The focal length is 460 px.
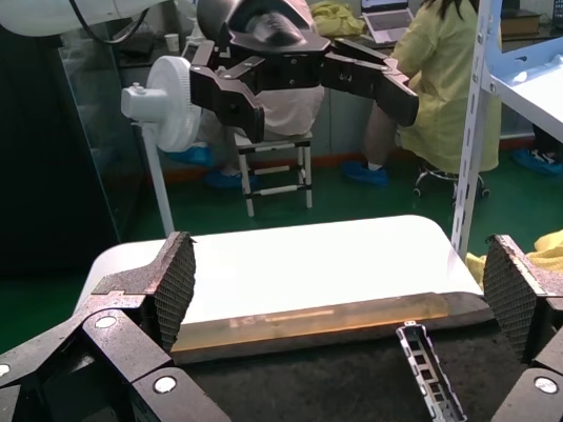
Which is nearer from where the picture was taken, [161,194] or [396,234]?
[396,234]

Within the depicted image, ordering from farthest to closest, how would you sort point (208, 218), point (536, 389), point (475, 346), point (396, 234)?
point (208, 218) > point (396, 234) > point (475, 346) > point (536, 389)

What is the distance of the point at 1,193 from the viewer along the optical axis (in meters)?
1.80

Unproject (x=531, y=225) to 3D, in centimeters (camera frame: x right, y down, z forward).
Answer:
(122.1, 7.1, 214.4)

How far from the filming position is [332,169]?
9.188 feet

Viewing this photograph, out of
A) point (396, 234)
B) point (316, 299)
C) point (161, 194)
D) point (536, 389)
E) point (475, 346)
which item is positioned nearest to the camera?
point (536, 389)

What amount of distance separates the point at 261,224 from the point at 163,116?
0.84 m

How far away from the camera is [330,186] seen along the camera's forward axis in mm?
2634

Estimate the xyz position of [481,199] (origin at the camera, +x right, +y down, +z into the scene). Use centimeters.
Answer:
(106.4, -6.2, 236.8)

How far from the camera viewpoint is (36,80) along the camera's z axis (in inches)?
62.65

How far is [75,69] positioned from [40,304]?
95.4 cm

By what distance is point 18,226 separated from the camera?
1.88 meters

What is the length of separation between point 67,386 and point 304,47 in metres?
0.29

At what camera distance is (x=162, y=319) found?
4.83 inches

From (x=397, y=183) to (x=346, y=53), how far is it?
7.775 feet

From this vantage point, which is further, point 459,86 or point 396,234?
point 459,86

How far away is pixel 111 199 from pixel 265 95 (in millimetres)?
790

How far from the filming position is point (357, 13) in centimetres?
261.4

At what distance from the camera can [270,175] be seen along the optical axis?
8.511 ft

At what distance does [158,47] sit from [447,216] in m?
1.83

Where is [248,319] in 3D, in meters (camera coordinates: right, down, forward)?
(-0.041, 0.141, 0.597)

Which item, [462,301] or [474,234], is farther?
[474,234]

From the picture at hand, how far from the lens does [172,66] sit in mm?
1649
